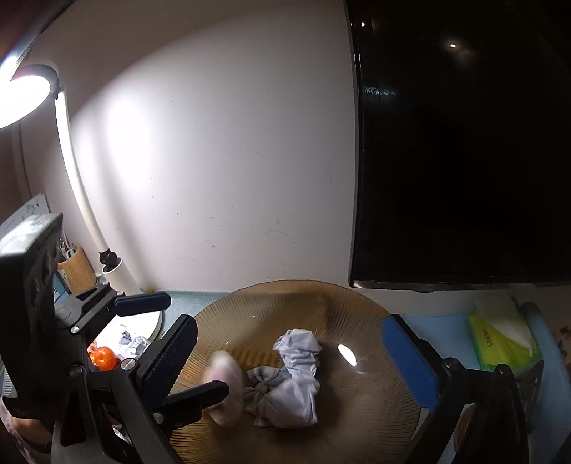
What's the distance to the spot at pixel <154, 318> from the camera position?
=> 31.2 cm.
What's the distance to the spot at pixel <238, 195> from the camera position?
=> 24.1 cm.
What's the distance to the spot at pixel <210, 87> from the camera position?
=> 17.3 cm.
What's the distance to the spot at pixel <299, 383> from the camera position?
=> 19.7 cm.
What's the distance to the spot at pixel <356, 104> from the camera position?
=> 8.6 cm.
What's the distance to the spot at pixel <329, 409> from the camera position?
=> 18.8 cm.
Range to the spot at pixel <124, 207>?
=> It's roughly 28.2 cm from the lens.
